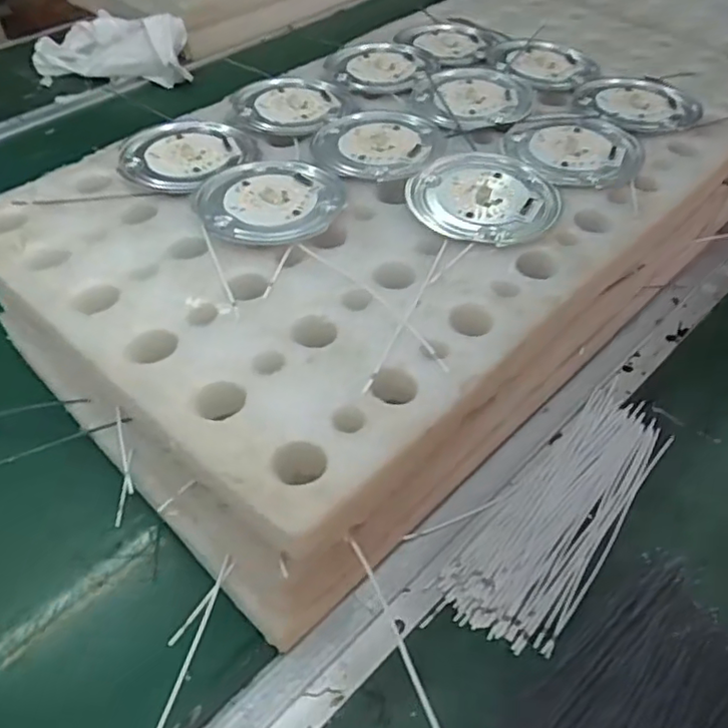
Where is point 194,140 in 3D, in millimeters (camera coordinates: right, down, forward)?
(-136, -178, 504)

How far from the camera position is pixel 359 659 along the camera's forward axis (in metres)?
0.371

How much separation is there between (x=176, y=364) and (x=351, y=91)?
34.4cm

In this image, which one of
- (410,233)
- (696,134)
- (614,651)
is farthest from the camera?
(696,134)

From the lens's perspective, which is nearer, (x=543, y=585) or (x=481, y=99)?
(x=543, y=585)

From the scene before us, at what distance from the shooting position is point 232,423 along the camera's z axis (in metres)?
0.322

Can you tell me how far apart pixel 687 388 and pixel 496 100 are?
288mm

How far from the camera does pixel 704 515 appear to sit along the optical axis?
0.433 metres

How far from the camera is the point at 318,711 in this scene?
35.4 centimetres

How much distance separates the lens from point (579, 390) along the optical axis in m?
0.505

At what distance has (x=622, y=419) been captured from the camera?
47.9 cm

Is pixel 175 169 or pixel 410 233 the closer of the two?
pixel 410 233

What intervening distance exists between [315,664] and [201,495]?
122mm

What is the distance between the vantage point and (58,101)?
84.8cm

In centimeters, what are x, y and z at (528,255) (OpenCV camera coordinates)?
(10.7, -7.1, 41.0)

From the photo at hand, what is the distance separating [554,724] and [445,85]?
1.632 ft

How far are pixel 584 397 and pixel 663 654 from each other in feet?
0.635

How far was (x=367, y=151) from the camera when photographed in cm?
48.7

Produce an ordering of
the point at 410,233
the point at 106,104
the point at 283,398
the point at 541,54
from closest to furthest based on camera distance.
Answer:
the point at 283,398 → the point at 410,233 → the point at 541,54 → the point at 106,104

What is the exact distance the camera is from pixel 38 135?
80.7cm

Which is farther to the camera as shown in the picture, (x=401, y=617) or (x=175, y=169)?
(x=175, y=169)

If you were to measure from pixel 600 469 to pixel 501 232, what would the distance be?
0.187 meters

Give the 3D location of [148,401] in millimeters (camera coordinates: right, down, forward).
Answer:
(-113, 20, 331)
